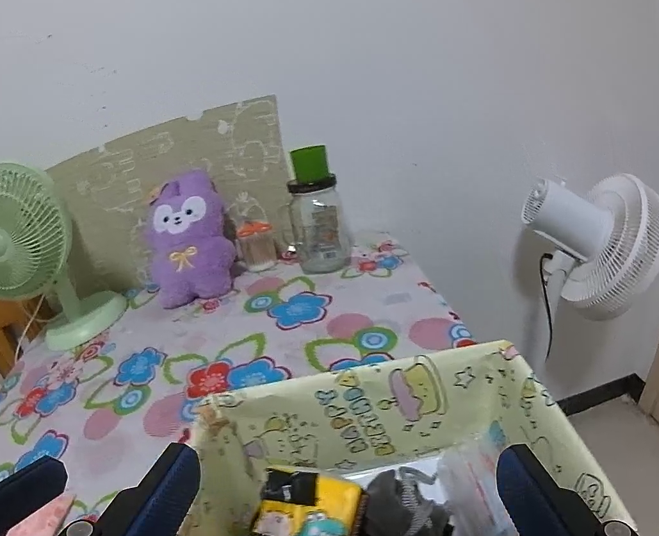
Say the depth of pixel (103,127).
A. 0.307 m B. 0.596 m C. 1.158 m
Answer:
B
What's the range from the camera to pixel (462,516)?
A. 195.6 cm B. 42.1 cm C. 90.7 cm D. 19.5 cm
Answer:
D
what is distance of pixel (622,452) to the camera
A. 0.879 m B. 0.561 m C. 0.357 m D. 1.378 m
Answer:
A
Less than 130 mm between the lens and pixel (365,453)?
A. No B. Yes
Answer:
A
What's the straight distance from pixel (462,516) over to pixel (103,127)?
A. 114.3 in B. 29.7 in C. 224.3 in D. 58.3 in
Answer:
B
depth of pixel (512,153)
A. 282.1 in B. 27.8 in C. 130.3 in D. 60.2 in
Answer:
B
